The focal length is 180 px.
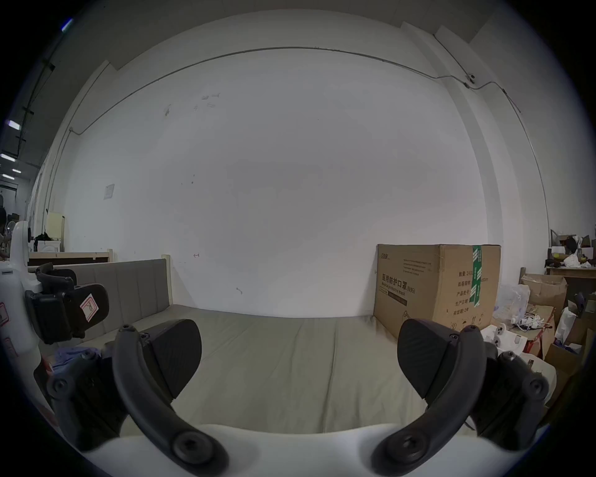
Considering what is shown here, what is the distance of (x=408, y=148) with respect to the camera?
1.111 metres

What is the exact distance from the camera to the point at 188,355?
0.064m

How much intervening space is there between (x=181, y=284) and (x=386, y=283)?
1.418 metres

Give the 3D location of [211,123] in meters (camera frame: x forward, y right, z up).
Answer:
(1.161, -0.726, 0.966)

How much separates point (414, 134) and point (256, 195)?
1392 mm

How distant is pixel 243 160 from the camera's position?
3.759ft

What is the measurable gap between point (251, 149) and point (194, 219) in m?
0.653

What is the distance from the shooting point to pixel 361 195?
44.28 inches

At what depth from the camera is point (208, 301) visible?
1.111 metres

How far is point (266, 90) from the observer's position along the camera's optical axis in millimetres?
1161

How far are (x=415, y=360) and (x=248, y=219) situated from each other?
1.153 m

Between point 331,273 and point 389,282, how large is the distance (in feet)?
1.205

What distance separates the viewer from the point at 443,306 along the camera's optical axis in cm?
50.2

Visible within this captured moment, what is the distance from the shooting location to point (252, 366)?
0.544 metres

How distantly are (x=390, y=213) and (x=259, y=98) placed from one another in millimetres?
1393

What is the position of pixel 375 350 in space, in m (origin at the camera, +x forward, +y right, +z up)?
(0.650, 0.354, -0.506)

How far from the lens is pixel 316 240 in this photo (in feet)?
3.681

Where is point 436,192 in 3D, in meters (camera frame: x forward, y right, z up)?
(1.094, 1.108, 0.372)
